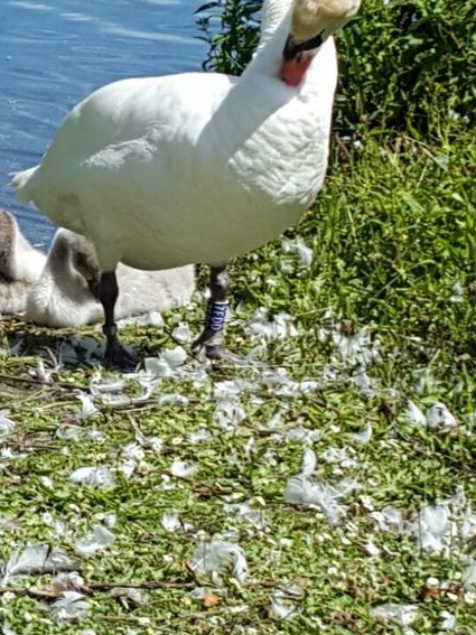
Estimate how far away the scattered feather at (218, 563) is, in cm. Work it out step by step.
Edge pixels: (189, 562), (247, 562)
Real size ≈ 16.6 cm
Size in pixels = 247 - 189 = 58 px
Focal length ≈ 1700 px
Distance = focal length × real size / size in pixels = 1700 × 16.6 / 58 = 486.6 cm
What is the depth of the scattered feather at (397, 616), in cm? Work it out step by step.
Edge pixels: (369, 613), (417, 617)
Real size ≈ 13.5 cm
Size in pixels = √((417 - 369)² + (617 - 613)²) = 48 px
Distance = focal length × real size / size in pixels = 1700 × 13.5 / 48 = 478.1 cm
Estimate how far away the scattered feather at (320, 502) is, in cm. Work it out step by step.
Edge pixels: (286, 485), (346, 509)
Real size ≈ 20.3 cm
Size in pixels = √((346 - 286)² + (509 - 485)²) = 65 px
Distance = focal length × real size / size in pixels = 1700 × 20.3 / 65 = 530.9 cm
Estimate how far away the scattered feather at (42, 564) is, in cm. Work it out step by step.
Edge pixels: (2, 569), (70, 558)
Real size ≈ 19.7 cm
Size in pixels = √((70 - 2)² + (569 - 558)²) = 69 px
Distance = focal length × real size / size in pixels = 1700 × 19.7 / 69 = 485.4 cm
